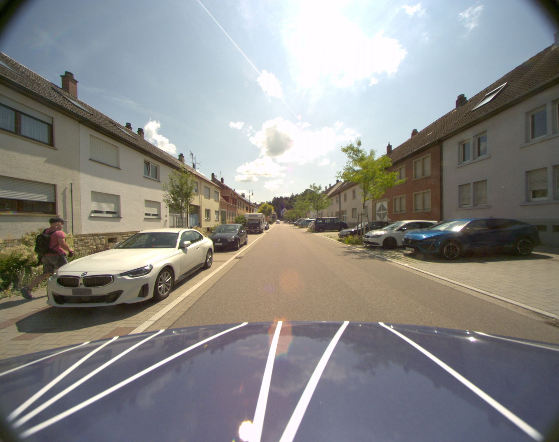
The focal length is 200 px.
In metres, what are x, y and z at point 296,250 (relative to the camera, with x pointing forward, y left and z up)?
(11.26, -0.90, -1.54)

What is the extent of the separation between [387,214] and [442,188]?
7.68 metres

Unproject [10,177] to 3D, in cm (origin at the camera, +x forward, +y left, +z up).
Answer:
(712, 980, 166)

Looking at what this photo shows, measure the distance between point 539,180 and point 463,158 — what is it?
14.9 ft

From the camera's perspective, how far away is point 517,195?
9995 millimetres

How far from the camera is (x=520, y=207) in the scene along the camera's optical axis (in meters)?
9.84

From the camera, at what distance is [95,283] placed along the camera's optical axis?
3.24 m

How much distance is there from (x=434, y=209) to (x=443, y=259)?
10.7 meters

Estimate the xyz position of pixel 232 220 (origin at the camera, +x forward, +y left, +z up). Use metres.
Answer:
(36.55, 9.03, 0.49)

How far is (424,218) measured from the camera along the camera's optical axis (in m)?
16.5

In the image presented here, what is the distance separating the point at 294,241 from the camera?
1575 cm

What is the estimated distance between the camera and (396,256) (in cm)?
868

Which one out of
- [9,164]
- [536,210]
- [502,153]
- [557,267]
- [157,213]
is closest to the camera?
[557,267]

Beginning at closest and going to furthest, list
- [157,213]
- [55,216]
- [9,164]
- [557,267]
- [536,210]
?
[557,267] → [9,164] → [55,216] → [536,210] → [157,213]

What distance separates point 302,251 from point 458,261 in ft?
21.1

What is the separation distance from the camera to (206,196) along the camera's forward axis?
82.7 feet

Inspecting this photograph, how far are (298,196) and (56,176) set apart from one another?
3992 centimetres

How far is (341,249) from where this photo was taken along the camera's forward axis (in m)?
11.1

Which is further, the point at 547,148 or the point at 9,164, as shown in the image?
the point at 547,148

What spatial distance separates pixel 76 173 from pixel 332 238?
16698 millimetres

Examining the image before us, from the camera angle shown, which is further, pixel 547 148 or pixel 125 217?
pixel 125 217

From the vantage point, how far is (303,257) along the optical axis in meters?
8.93
